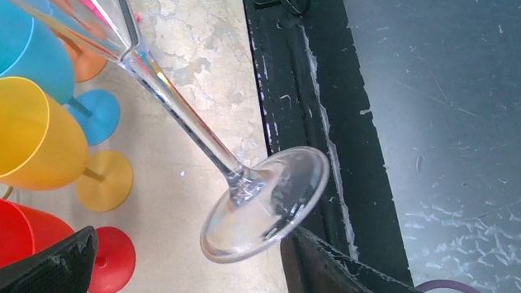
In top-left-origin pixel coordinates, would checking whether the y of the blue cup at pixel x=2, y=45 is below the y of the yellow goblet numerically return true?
yes
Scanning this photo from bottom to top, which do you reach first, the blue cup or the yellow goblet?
the yellow goblet
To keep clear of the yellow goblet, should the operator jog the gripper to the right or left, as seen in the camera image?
right
